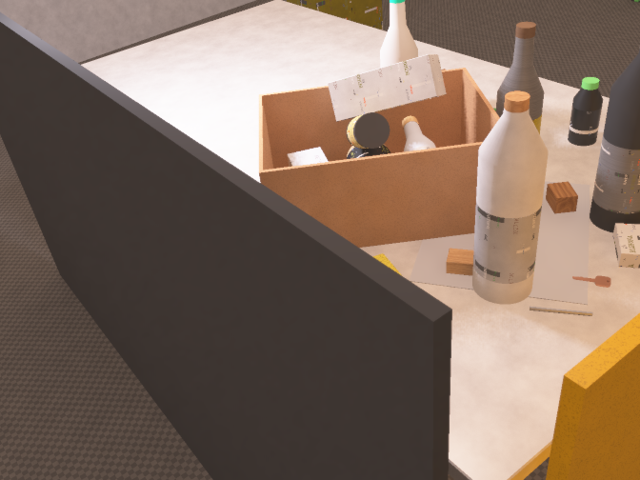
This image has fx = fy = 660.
What's nearer the camera in this picture, the bottle located at x=509, y=205 or the spot at x=522, y=38?

bottle located at x=509, y=205

Is the spot at x=190, y=336 in front of the spot at x=510, y=269, as seen from the camera? Reply YES or NO.

NO

What's the spatial distance between the key located at x=597, y=280 and the bottle located at x=509, y=205 (meters)?

0.231

As seen in the photo, which lies farther from the camera: the key located at x=597, y=280 or the spot at x=271, y=160?

spot at x=271, y=160

I need to know: is the spot at x=372, y=64 nearer the camera than the block located at x=460, y=262 is? Reply YES or NO.

NO

What's the range from the camera to the spot at x=98, y=330 (meters)?

2.042

